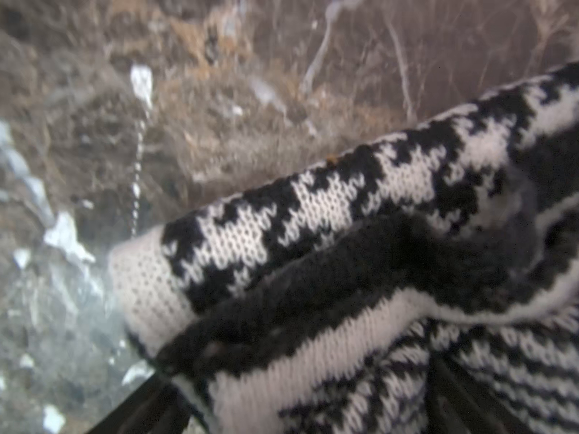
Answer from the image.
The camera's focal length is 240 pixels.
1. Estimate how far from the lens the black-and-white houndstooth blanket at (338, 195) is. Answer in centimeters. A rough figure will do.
7 centimeters
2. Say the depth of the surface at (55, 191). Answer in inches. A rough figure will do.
4 inches
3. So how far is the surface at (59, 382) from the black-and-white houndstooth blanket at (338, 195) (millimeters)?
123 millimeters
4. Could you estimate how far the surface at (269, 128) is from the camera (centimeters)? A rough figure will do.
9 centimeters
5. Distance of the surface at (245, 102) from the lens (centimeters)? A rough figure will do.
9 centimeters
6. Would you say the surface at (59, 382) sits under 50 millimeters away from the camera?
No
